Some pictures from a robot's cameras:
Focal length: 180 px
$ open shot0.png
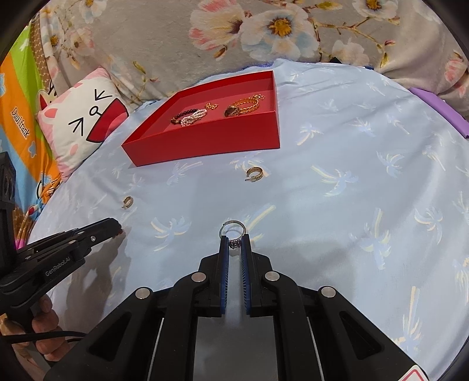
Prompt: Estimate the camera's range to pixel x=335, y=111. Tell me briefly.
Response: The distance between the lens and pixel x=335, y=111 is 246 millimetres.

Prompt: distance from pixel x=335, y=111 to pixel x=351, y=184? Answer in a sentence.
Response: Measured in 3D, the distance from pixel x=335, y=111 to pixel x=351, y=184 is 174 millimetres.

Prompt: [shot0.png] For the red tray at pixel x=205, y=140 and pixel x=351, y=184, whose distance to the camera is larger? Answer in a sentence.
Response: Looking at the red tray at pixel x=205, y=140 and pixel x=351, y=184, the one further back is the red tray at pixel x=205, y=140.

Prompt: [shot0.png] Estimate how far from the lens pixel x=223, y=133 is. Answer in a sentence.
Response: Relative to the camera, pixel x=223, y=133 sits at a depth of 206 millimetres.

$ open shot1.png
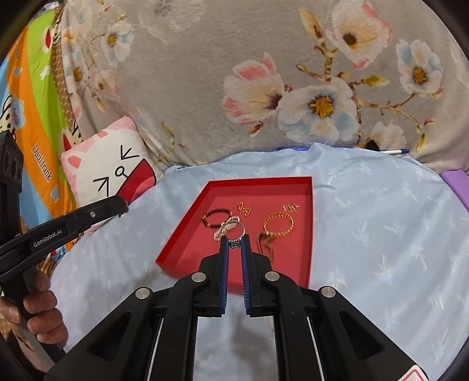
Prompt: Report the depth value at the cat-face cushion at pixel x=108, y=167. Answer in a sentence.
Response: The cat-face cushion at pixel x=108, y=167 lies at roughly 502 millimetres from the camera.

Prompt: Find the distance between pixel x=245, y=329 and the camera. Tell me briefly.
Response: Along the camera's viewing axis, pixel x=245, y=329 is 198 millimetres out.

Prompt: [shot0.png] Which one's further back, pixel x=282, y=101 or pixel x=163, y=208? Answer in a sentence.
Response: Of pixel x=282, y=101 and pixel x=163, y=208, the camera is farther from pixel x=282, y=101.

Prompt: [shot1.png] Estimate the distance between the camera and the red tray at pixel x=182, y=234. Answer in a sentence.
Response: The estimated depth of the red tray at pixel x=182, y=234 from the camera is 342 millimetres.

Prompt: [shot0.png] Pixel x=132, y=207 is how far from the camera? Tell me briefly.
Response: Pixel x=132, y=207 appears at a camera distance of 210 millimetres.

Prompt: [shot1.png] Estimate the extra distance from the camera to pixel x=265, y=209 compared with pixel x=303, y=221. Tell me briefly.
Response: Relative to pixel x=303, y=221, pixel x=265, y=209 is further back by 55 millimetres.

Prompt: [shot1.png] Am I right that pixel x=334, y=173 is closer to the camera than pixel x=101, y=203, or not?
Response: no

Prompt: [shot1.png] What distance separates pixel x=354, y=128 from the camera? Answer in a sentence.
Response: Seen from the camera, pixel x=354, y=128 lies at a depth of 393 millimetres.

